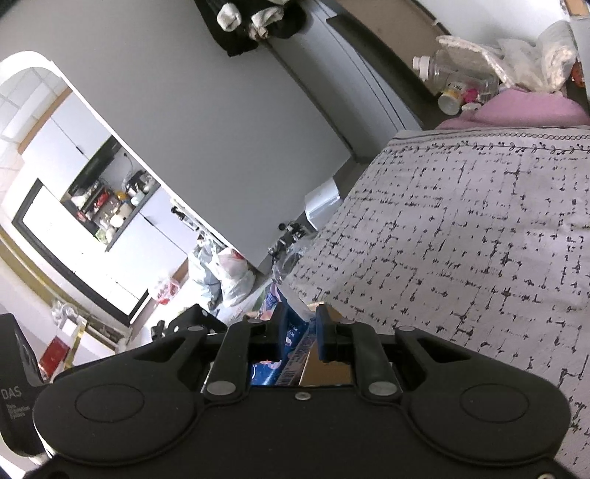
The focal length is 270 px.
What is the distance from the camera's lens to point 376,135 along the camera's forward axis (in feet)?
4.522

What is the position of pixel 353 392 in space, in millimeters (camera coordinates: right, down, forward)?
(11, 34, 56)

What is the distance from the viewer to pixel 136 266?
222.9 cm

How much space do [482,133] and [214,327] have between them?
1.344m

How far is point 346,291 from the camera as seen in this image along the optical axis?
0.414m

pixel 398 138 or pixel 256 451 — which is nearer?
pixel 256 451

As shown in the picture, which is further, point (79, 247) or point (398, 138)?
point (79, 247)

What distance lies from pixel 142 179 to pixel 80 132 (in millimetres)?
832

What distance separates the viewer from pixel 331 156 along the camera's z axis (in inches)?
62.81

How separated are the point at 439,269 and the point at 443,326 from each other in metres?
0.082

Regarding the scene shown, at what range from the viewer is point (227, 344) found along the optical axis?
7.7 centimetres

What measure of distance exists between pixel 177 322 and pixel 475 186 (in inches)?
55.24

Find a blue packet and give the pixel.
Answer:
(293, 343)

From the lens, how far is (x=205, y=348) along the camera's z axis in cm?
8.4

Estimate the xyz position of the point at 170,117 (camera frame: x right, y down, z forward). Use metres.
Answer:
(-0.632, -0.602, 1.111)

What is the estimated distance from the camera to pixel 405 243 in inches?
15.57

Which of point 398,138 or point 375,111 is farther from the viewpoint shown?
point 375,111

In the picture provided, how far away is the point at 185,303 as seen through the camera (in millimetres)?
1982
